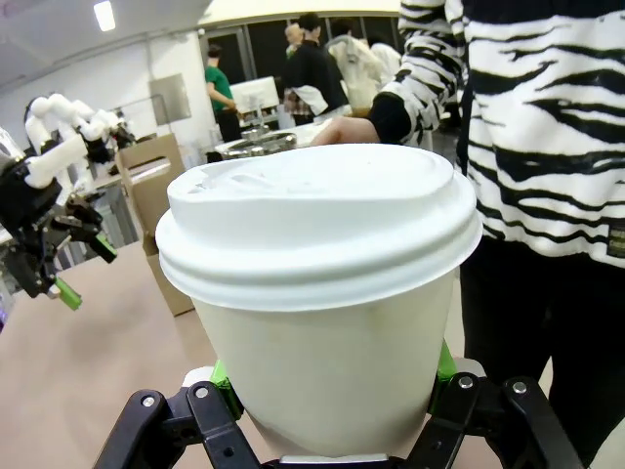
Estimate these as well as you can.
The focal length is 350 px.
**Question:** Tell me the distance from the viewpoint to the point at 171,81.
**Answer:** Estimated at 5.444m.

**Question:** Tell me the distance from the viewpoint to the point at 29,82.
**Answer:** Estimated at 4.148m.

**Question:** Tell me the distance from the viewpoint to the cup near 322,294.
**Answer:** Estimated at 0.067m.

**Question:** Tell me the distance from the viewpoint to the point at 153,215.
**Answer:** Estimated at 0.480m.

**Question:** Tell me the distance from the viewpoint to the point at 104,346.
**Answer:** Estimated at 0.409m.

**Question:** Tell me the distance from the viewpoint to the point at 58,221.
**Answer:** Estimated at 0.341m.

